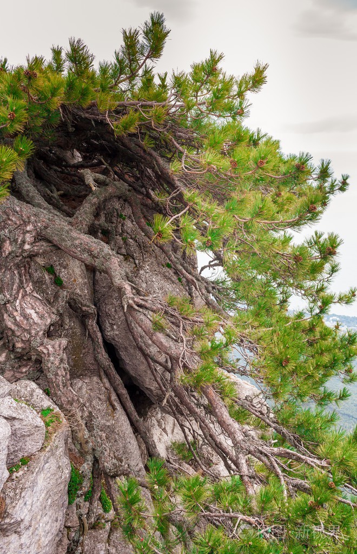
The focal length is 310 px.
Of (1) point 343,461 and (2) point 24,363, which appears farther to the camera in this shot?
(2) point 24,363

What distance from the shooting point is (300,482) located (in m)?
2.58

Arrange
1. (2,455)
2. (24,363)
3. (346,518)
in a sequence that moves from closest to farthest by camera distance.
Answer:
(346,518) < (2,455) < (24,363)

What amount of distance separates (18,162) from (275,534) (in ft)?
12.8

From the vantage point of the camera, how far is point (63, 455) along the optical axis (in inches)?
136

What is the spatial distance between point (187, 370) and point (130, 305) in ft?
3.17

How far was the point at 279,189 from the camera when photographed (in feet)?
14.2

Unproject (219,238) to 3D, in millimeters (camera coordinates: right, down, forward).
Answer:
(395, -364, 2957)

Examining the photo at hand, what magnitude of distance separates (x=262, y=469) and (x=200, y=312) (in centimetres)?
163

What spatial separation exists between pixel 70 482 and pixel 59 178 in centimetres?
507

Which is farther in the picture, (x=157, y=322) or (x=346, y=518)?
(x=157, y=322)

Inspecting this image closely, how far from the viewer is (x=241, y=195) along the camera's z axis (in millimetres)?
3400

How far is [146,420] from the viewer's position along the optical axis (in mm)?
5969

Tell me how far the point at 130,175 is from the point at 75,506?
17.2 feet

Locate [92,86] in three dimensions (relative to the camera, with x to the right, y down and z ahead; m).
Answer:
(-0.98, -2.17, 3.53)

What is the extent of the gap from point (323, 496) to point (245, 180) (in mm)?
2868

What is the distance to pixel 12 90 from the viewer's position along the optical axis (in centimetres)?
287

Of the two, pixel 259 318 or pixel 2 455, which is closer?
pixel 2 455

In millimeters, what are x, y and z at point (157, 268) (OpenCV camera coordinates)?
(-374, -160, 5562)

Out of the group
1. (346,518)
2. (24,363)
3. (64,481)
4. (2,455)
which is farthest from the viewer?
(24,363)

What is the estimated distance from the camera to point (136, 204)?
5102mm

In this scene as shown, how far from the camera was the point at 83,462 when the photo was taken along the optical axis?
3910mm

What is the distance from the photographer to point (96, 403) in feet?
14.7
